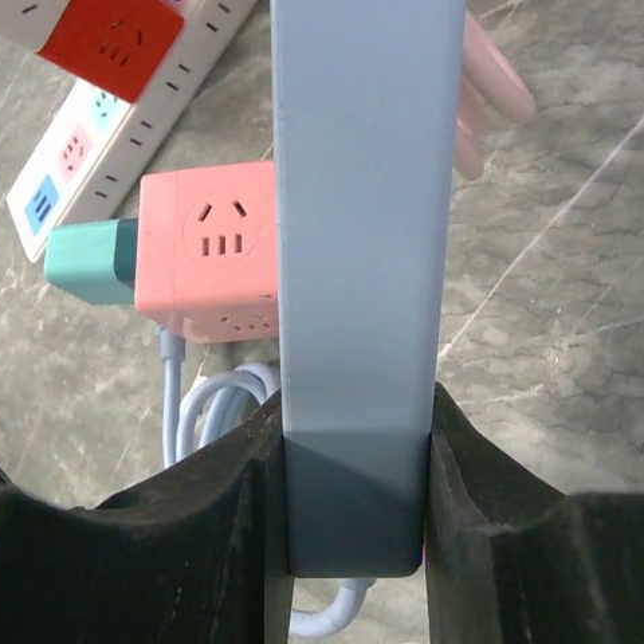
(1) Confirm or deny: the teal plug is wider than 3 inches. Return a boolean.
Solution: false
(2) From where this photo was taken, how far away is the light blue socket block at pixel 366,54 (inches)? Just the number.
Solution: 3.2
(3) Checking: how far is the light blue socket block at pixel 366,54 from the teal plug at pixel 90,248 (inches)? Just the number.
Solution: 7.5
